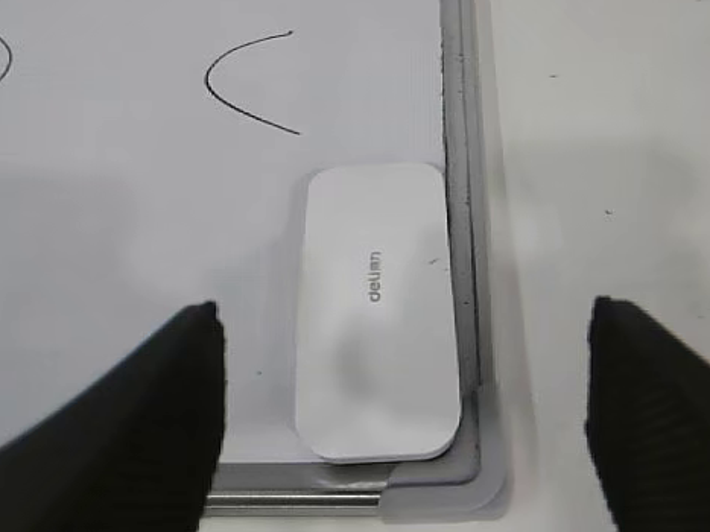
Is the white eraser seen at [374, 312] more than 0.11 meters in width?
Answer: no
Find the distance between the white eraser seen at [374, 312] and the camera. Report lengths in m.
Answer: 0.279 meters or so.
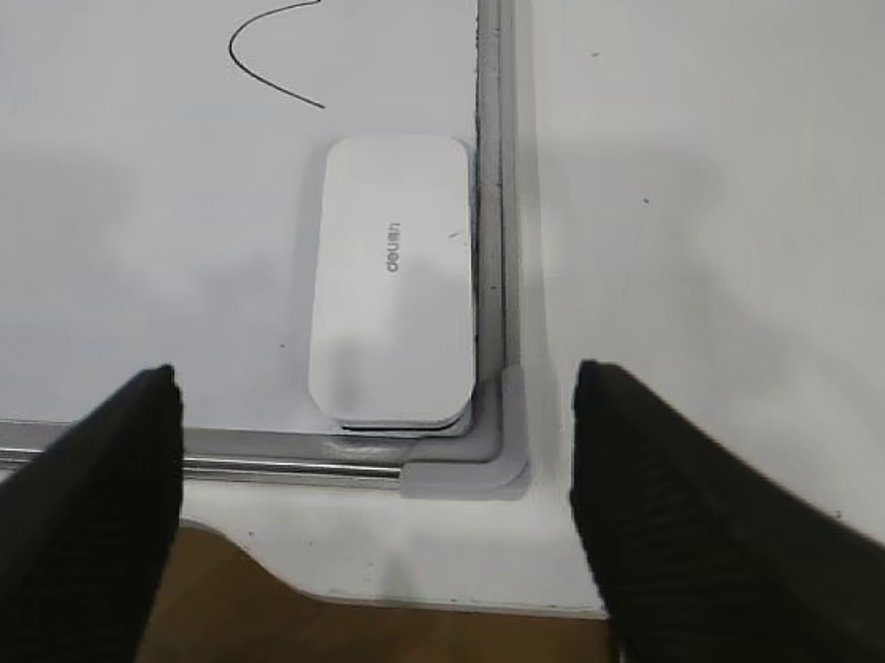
Find the distance between the white eraser seen at [394, 279] and the camera. Report lengths in m.
Answer: 0.288 meters or so.
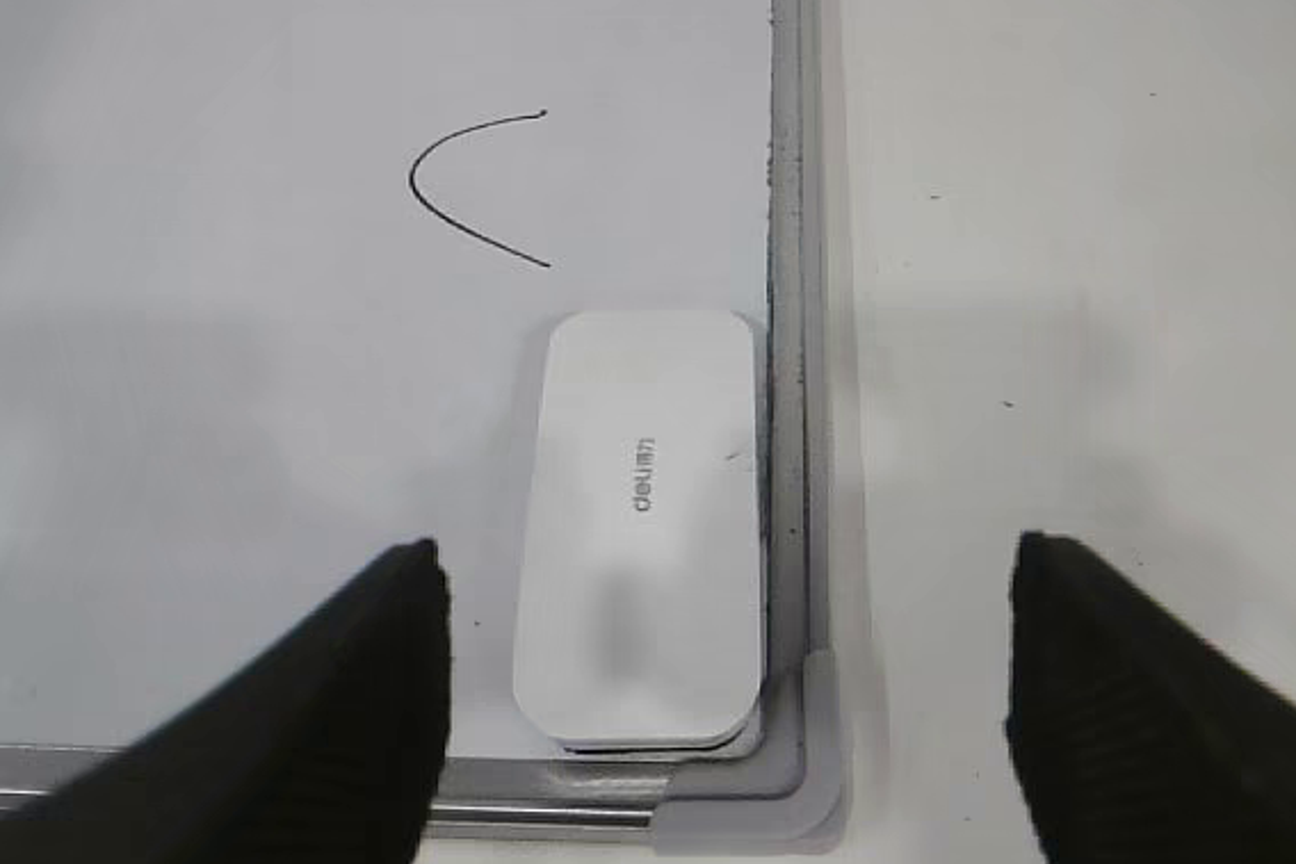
Find the distance between the white eraser seen at [640, 534] and the camera. Report lengths in m.
Answer: 0.279 meters or so.
